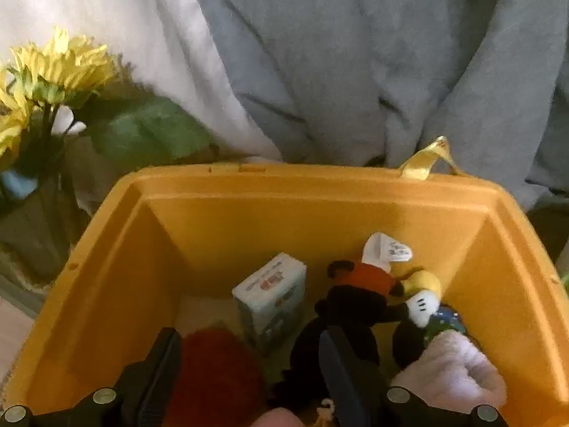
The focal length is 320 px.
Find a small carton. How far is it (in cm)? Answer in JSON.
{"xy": [272, 300], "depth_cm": 21.0}
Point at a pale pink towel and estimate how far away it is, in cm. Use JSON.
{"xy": [448, 373], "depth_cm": 13.7}
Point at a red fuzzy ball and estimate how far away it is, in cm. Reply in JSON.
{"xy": [217, 373], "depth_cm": 19.9}
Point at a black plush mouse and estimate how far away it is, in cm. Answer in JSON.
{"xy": [349, 308], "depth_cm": 20.9}
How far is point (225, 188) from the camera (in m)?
0.214
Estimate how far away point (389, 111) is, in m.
0.244
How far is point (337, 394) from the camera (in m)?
0.090
